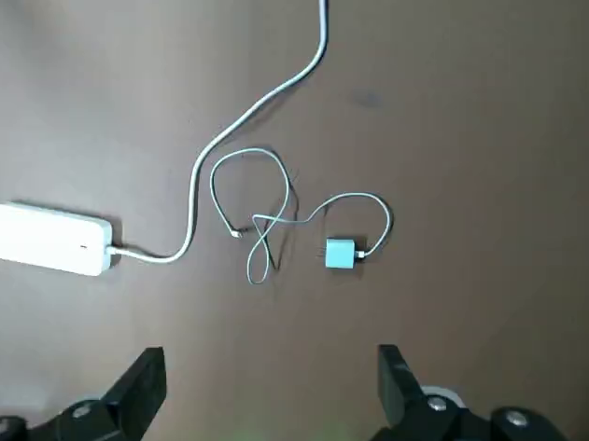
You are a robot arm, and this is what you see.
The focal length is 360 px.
The phone charger at column 340, row 254 and pixel column 371, row 379: distance? Answer in cm. About 24.5 centimeters apart.
What's the additional depth of pixel column 371, row 379 compared with pixel column 251, row 44? Answer in cm. Pixel column 371, row 379 is farther by 11.0 centimeters.
From pixel column 97, row 67, how far is pixel column 49, row 265? Answer in cm. approx 31.8 centimeters
Give me the depth of pixel column 49, row 265. Answer in cm. That's 57.4 centimeters.
Which is at less depth: pixel column 242, row 345 or pixel column 97, row 67? Pixel column 97, row 67, by the look of it.
Tell me the distance from the camera to the phone charger at column 340, row 254. Answer in cm. It's roughly 55.0 centimeters from the lens.
